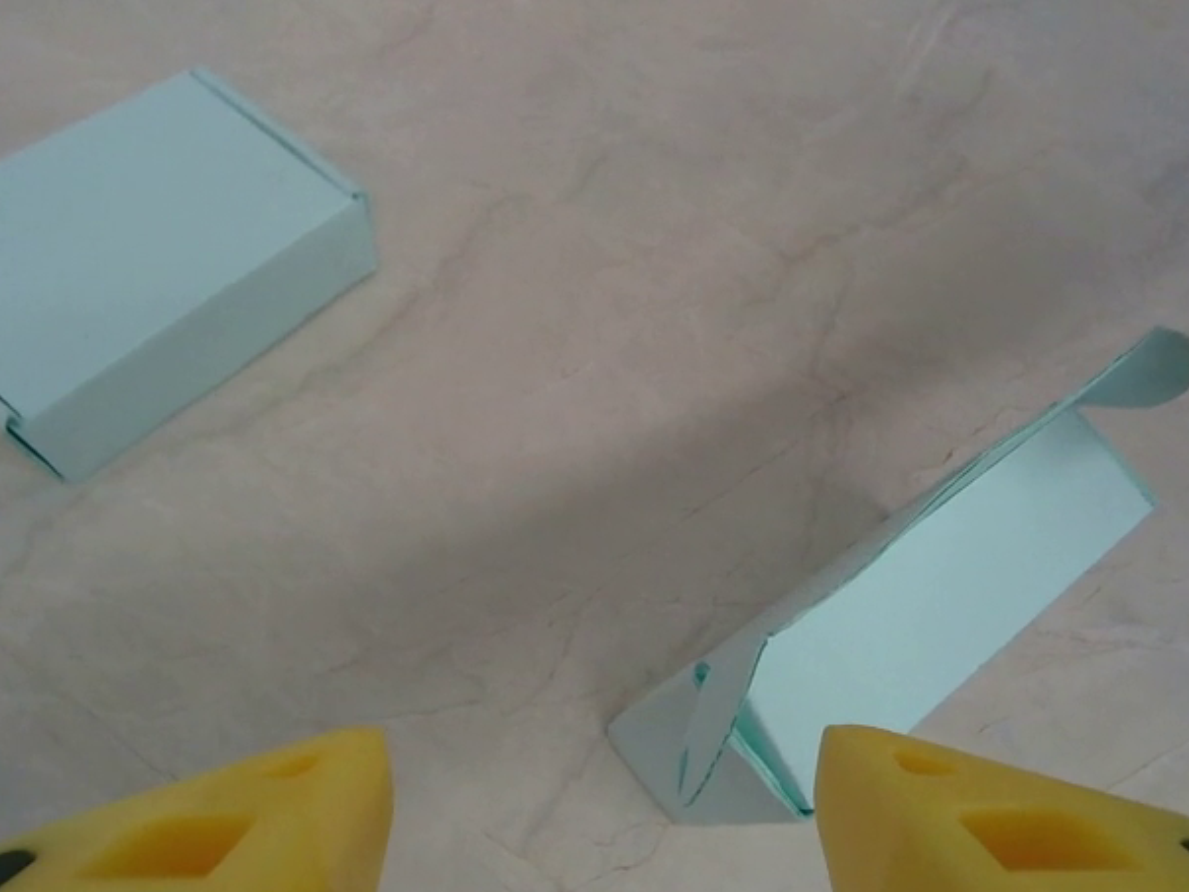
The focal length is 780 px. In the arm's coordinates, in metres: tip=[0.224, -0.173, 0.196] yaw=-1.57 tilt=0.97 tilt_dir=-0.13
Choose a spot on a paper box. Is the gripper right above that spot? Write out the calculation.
Paper box: pixel (943, 593)
Spot straight below the gripper: (502, 853)
Offset right in the image ~ 0.103 m
Offset up in the image ~ 0.055 m
Image right, in the arm's axes = (cos(yaw), sin(yaw)) = (cos(-1.57), sin(-1.57)) = (0.001, -1.000)
Image up, in the arm's axes = (-sin(yaw), cos(yaw)) = (1.000, 0.001)
Move = offset right * image right + offset up * image up = 0.103 * (0.001, -1.000) + 0.055 * (1.000, 0.001) = (0.055, -0.103) m
Target = tip + move = (0.224, -0.173) + (0.055, -0.103) = (0.279, -0.276) m
Length of the move = sqrt(0.055**2 + (-0.103)**2) = 0.117 m
Lined up (within 0.02 m)? 0.117 >= 0.02, so no
